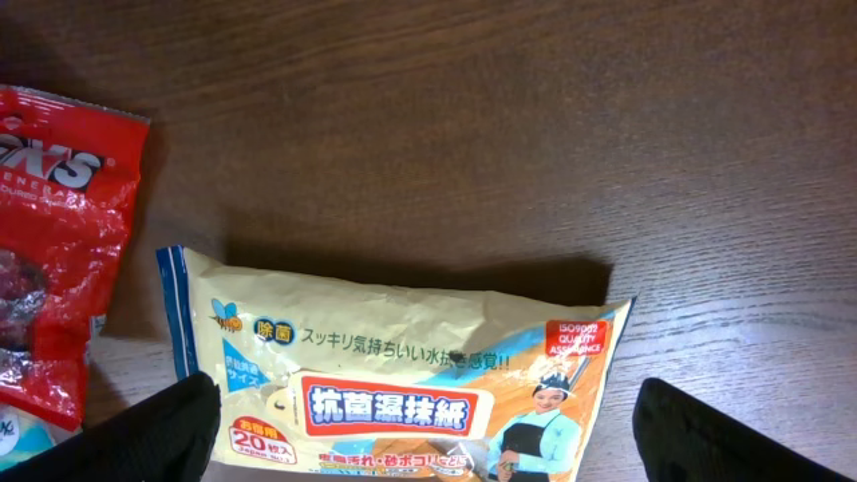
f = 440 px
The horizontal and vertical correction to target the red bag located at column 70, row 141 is 16.9 cm to the left and 2.9 cm up.
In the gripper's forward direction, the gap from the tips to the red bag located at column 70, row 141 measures 13.2 cm.
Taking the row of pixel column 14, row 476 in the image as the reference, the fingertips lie above it.
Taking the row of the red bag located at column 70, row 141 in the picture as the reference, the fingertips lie below it.
